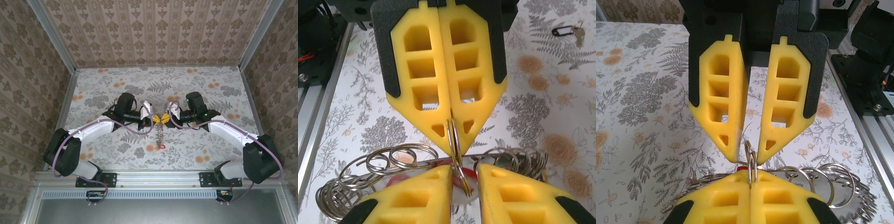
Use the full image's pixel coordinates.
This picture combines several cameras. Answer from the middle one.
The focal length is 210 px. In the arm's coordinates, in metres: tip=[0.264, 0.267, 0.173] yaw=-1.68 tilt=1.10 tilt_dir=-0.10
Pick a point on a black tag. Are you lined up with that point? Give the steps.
Black tag: pixel (568, 31)
Going straight down, the gripper lands at: (469, 221)
Error right in the picture ≈ 0.197 m
Error up in the picture ≈ 0.299 m
Picture right, in the arm's axes = (cos(yaw), sin(yaw)) = (cos(-1.68), sin(-1.68)) = (-0.109, -0.994)
Picture up, in the arm's axes = (-sin(yaw), cos(yaw)) = (0.994, -0.109)
Move = error right × picture right + error up × picture up = 0.197 × (-0.109, -0.994) + 0.299 × (0.994, -0.109) = (0.276, -0.228) m
New position = tip + move = (0.264, 0.267) + (0.276, -0.228) = (0.540, 0.039) m
Length of the move = √(0.276² + (-0.228)²) = 0.358 m
Lined up (within 0.02 m)? 0.358 ≥ 0.02, so no
